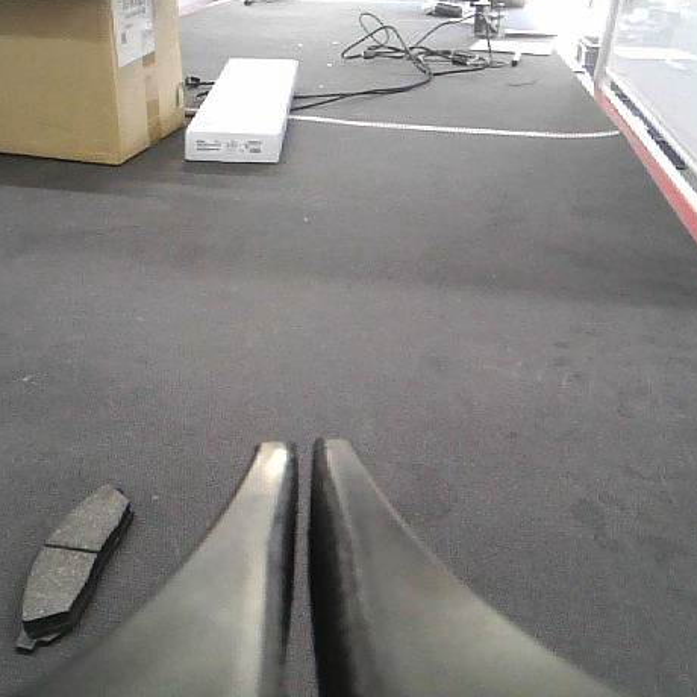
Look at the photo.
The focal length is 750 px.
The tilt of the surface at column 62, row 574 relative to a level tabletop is 0°.
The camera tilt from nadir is 59°.
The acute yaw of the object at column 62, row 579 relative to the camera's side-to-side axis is 82°.
